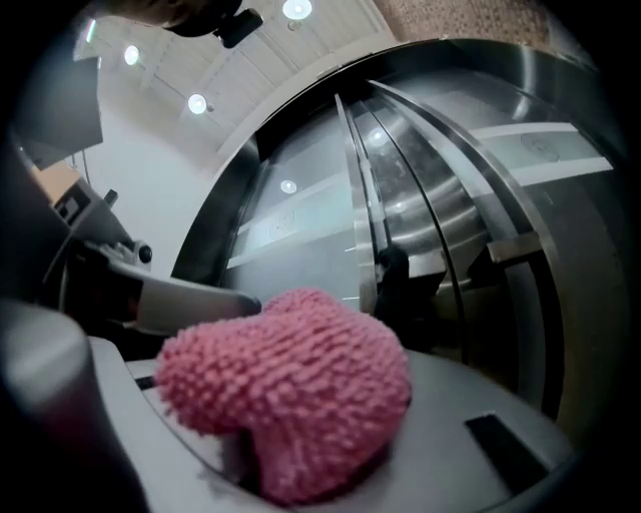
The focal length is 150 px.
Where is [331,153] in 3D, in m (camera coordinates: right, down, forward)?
(0.040, -0.415, 0.540)

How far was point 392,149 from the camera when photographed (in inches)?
13.93

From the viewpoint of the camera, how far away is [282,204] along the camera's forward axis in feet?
1.90

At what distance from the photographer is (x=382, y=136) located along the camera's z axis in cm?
39.8

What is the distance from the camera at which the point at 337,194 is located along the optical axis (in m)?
0.42

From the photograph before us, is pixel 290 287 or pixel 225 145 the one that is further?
pixel 225 145

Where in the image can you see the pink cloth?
(290,386)

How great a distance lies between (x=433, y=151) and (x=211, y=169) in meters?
4.72

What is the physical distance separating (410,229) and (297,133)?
115.4 cm

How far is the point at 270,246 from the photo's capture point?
50.8 centimetres

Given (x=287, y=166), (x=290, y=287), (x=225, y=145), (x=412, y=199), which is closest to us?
(x=412, y=199)

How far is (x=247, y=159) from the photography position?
97.6 cm

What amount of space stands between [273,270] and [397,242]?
0.35m

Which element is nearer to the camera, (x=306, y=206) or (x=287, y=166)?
(x=306, y=206)

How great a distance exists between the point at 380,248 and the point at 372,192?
0.499 ft

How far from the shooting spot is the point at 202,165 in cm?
296.3

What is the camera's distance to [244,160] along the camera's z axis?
37.49 inches

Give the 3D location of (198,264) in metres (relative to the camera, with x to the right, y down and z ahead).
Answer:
(-0.604, 0.036, 0.628)
